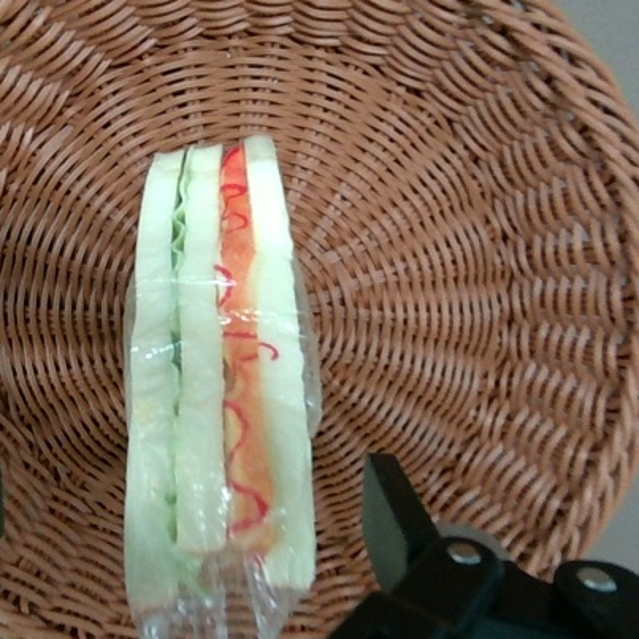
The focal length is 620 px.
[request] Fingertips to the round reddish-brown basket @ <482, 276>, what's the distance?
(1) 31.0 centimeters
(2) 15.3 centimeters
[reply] 2
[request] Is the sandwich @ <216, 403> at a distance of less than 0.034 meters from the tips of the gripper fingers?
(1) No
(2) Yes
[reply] 2
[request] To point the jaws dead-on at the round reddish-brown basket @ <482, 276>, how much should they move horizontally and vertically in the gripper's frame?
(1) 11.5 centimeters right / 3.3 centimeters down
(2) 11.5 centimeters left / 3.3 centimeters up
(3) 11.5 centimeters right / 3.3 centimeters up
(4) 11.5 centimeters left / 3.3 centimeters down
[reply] 3
